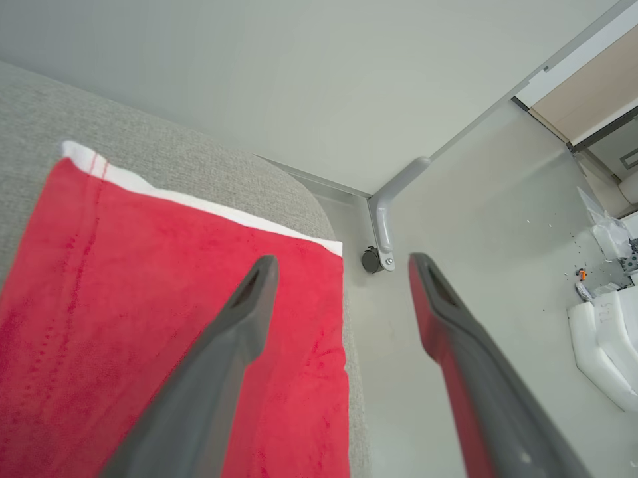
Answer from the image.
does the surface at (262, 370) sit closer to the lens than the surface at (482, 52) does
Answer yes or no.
yes
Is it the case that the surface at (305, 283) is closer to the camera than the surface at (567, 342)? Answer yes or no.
yes
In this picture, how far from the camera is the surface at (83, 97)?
20.3cm
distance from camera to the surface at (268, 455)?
13.9cm
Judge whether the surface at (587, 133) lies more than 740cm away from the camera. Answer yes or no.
no
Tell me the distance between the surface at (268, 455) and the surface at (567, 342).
166.3cm
